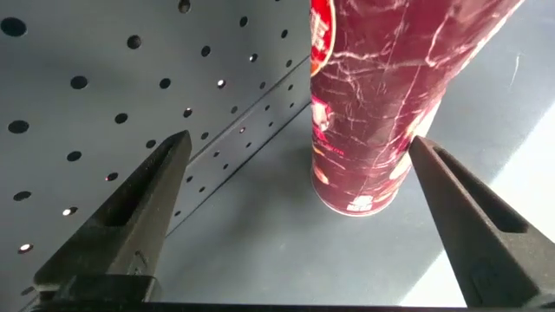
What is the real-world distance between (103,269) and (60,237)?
0.337ft

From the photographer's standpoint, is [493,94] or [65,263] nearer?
[65,263]

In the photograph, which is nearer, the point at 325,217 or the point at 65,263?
the point at 65,263

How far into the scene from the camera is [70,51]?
9.4 cm

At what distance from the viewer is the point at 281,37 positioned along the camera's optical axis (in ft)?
0.551

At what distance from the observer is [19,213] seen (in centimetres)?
11.8

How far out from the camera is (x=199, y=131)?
0.550 feet

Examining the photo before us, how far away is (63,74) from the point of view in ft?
0.317

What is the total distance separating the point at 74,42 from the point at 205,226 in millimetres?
147

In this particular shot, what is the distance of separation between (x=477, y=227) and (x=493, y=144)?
0.184m

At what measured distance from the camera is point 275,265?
0.193m

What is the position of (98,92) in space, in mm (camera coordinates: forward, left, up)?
(110, 70, 26)

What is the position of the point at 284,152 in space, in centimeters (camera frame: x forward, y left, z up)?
(23.1, -0.6, 0.6)

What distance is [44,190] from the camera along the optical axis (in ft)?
0.391

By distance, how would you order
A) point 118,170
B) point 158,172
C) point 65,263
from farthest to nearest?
1. point 118,170
2. point 158,172
3. point 65,263

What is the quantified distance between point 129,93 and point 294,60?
0.110 m

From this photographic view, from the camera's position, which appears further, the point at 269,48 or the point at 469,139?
the point at 469,139

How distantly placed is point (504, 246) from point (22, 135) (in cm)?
15.6

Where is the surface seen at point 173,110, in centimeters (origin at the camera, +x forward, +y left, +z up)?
(14.4, 5.2, 2.5)

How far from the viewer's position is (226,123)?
18.2cm

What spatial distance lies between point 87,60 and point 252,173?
0.141 meters

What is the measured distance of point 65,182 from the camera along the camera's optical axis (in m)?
0.124

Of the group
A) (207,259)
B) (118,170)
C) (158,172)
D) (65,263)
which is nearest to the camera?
(65,263)
